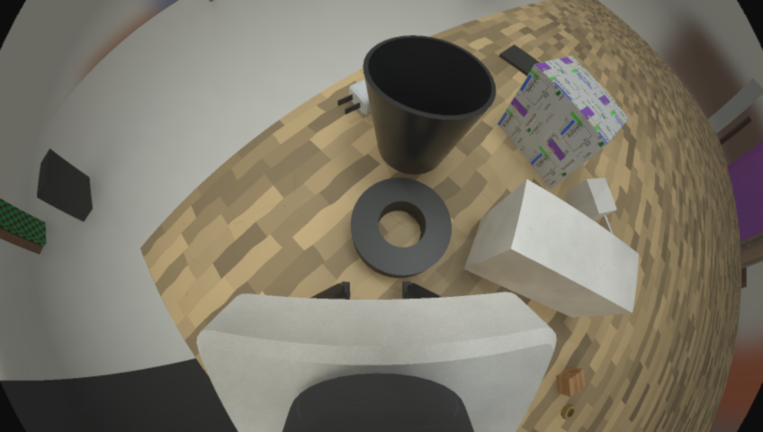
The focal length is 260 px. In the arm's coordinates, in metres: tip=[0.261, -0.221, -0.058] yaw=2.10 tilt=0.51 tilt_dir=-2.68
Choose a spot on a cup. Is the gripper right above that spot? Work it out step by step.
Cup: pixel (425, 88)
Going straight down, the gripper lands at: (375, 290)
Gap right in the picture ≈ 0.039 m
Gap up in the picture ≈ 0.148 m
Picture right, in the arm's axes = (cos(yaw), sin(yaw)) = (cos(2.10), sin(2.10)) = (-0.505, 0.863)
Picture up, in the arm's axes = (-sin(yaw), cos(yaw)) = (-0.863, -0.505)
Move = gap right · picture right + gap up · picture up = 0.039 · (-0.505, 0.863) + 0.148 · (-0.863, -0.505) = (-0.147, -0.041) m
Goal = tip + move = (0.261, -0.221) + (-0.147, -0.041) = (0.114, -0.262) m
Distance to move = √((-0.147)² + (-0.041)²) = 0.153 m
Lined up (within 0.02 m)? 0.153 ≥ 0.02, so no
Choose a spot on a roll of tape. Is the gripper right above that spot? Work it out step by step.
Roll of tape: pixel (410, 203)
Going straight down, the gripper lands at: (375, 290)
Gap right in the picture ≈ 0.024 m
Gap up in the picture ≈ 0.057 m
Picture right, in the arm's axes = (cos(yaw), sin(yaw)) = (cos(2.10), sin(2.10)) = (-0.505, 0.863)
Picture up, in the arm's axes = (-sin(yaw), cos(yaw)) = (-0.863, -0.505)
Move = gap right · picture right + gap up · picture up = 0.024 · (-0.505, 0.863) + 0.057 · (-0.863, -0.505) = (-0.061, -0.008) m
Goal = tip + move = (0.261, -0.221) + (-0.061, -0.008) = (0.200, -0.229) m
Distance to move = √((-0.061)² + (-0.008)²) = 0.062 m
Lined up (within 0.02 m)? 0.062 ≥ 0.02, so no
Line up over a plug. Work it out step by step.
Plug: pixel (357, 98)
Going straight down, the gripper lands at: (375, 290)
Gap right in the picture ≈ -0.016 m
Gap up in the picture ≈ 0.157 m
Picture right, in the arm's axes = (cos(yaw), sin(yaw)) = (cos(2.10), sin(2.10)) = (-0.505, 0.863)
Picture up, in the arm's axes = (-sin(yaw), cos(yaw)) = (-0.863, -0.505)
Move = gap right · picture right + gap up · picture up = -0.016 · (-0.505, 0.863) + 0.157 · (-0.863, -0.505) = (-0.127, -0.093) m
Goal = tip + move = (0.261, -0.221) + (-0.127, -0.093) = (0.134, -0.314) m
Distance to move = √((-0.127)² + (-0.093)²) = 0.157 m
Lined up already (within 0.02 m)? 0.157 ≥ 0.02, so no
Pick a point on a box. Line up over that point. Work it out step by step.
Box: pixel (561, 118)
Going straight down, the gripper lands at: (375, 290)
Gap right in the picture ≈ 0.145 m
Gap up in the picture ≈ 0.115 m
Picture right, in the arm's axes = (cos(yaw), sin(yaw)) = (cos(2.10), sin(2.10)) = (-0.505, 0.863)
Picture up, in the arm's axes = (-sin(yaw), cos(yaw)) = (-0.863, -0.505)
Move = gap right · picture right + gap up · picture up = 0.145 · (-0.505, 0.863) + 0.115 · (-0.863, -0.505) = (-0.172, 0.067) m
Goal = tip + move = (0.261, -0.221) + (-0.172, 0.067) = (0.089, -0.154) m
Distance to move = √((-0.172)² + 0.067²) = 0.185 m
Lined up already (within 0.02 m)? 0.185 ≥ 0.02, so no
